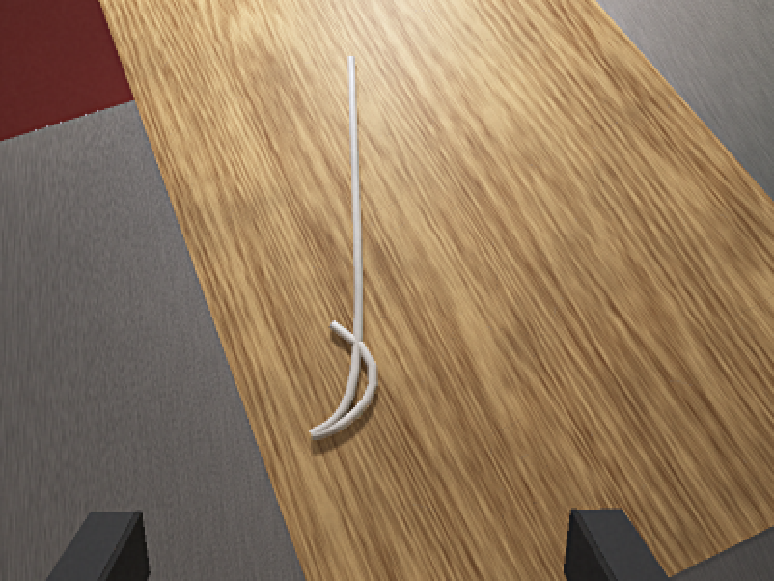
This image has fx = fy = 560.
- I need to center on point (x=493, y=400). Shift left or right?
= right
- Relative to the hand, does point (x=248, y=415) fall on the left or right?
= left
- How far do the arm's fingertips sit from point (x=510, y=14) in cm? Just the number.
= 41.7
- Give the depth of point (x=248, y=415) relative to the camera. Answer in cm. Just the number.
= 34.1
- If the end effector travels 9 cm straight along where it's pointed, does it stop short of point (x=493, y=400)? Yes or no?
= yes
